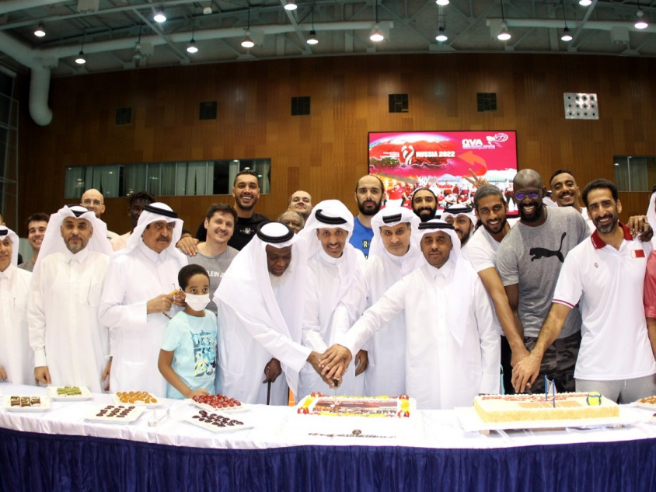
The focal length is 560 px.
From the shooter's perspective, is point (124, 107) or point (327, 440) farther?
point (124, 107)

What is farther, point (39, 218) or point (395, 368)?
point (39, 218)

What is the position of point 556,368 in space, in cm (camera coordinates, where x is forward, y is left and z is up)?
(352, -143, -77)

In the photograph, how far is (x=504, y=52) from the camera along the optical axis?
14624mm

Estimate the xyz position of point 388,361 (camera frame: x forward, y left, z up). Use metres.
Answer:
(3.59, -0.39, -0.74)

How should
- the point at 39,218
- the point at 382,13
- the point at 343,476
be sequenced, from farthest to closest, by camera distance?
1. the point at 382,13
2. the point at 39,218
3. the point at 343,476

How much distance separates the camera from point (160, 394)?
351 centimetres

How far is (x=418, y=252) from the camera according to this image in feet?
11.7

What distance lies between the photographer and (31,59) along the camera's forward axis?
15215 mm

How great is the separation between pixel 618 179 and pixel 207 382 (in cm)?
1414

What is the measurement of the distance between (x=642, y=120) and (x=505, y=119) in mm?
3628

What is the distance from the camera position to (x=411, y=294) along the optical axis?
3317mm

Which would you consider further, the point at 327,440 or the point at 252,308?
the point at 252,308

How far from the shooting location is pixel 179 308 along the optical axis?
3.55m

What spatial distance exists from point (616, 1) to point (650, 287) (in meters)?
12.3

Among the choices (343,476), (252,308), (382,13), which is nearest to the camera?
(343,476)

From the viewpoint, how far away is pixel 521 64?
14.6 meters

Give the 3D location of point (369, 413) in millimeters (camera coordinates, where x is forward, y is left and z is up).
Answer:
(2615, -194, -785)

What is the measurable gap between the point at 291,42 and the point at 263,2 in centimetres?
165

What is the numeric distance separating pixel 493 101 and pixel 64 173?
39.6ft

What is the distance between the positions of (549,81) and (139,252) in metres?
13.6

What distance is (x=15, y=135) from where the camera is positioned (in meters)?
16.1

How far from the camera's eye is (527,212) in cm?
350
